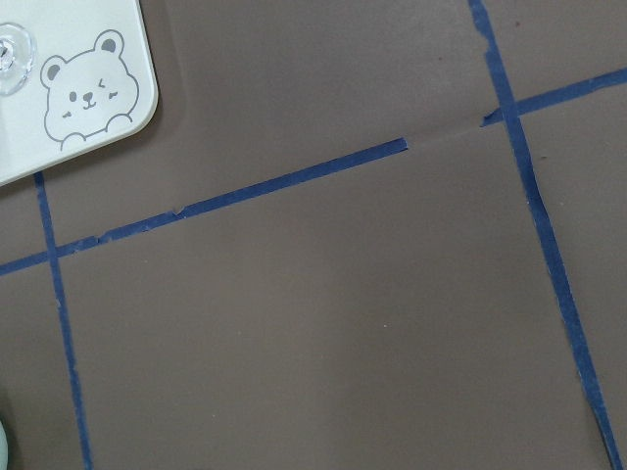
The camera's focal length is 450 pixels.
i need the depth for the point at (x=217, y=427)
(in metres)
approx. 0.358 metres
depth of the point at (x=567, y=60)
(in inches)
approx. 11.9 inches
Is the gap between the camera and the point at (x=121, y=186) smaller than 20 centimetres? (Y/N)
N
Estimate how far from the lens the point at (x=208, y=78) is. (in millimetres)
approx. 375 millimetres
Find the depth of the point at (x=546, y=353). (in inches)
approx. 11.7 inches
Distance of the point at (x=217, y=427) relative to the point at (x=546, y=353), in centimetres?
approx. 24.8 centimetres
